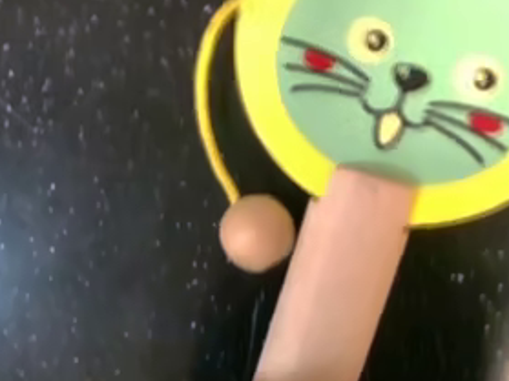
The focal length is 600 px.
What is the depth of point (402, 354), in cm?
9.3
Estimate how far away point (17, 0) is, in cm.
9.8
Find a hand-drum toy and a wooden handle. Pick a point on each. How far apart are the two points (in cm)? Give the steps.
Hand-drum toy: at (427, 17), depth ≈ 6.7 cm
Wooden handle: at (354, 232), depth ≈ 7.4 cm
Offset in the image plane ≈ 2.5 cm
Depth offset = 7.4 - 6.7 = 0.7 cm
Total distance = sqrt(offset in the image plane^2 + depth offset^2) = sqrt(2.5^2 + 0.7^2) = 2.6 cm
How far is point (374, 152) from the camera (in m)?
0.073
